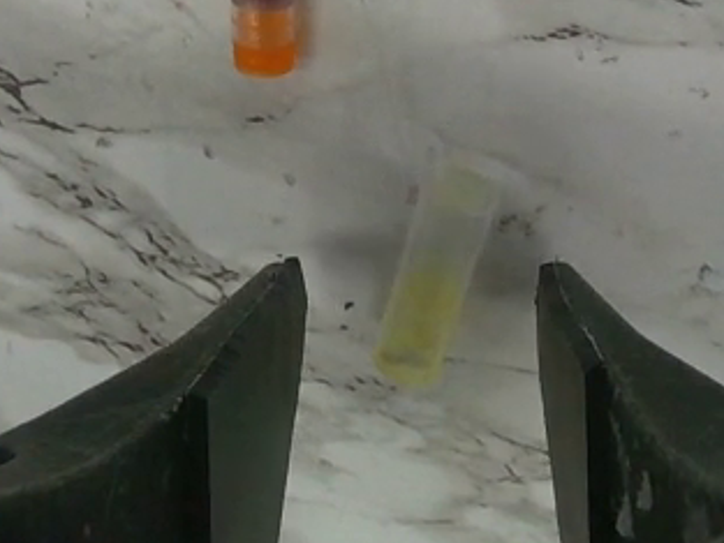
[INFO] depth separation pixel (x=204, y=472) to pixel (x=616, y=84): 3.7 centimetres.
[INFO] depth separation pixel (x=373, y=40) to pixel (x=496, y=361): 2.9 centimetres.
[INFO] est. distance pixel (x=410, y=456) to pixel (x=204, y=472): 9.8 centimetres.
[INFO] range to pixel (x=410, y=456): 18.7 centimetres.
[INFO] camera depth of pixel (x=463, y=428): 17.9 centimetres.
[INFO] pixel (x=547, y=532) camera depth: 18.9 centimetres.
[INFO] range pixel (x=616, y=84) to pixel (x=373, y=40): 3.8 centimetres.
